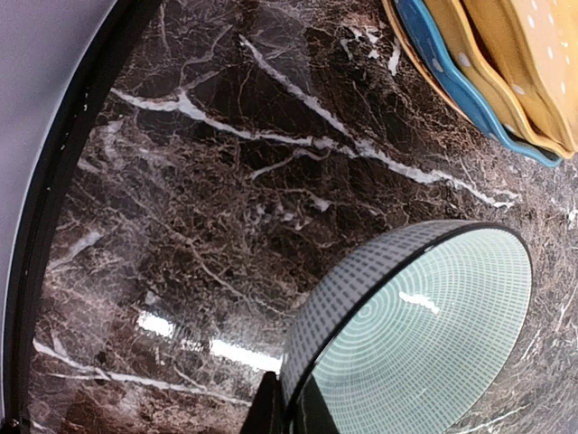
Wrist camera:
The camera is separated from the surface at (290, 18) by 14.6 cm.
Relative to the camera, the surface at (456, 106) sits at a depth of 14.2 cm.
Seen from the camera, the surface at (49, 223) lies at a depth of 13.6 cm.
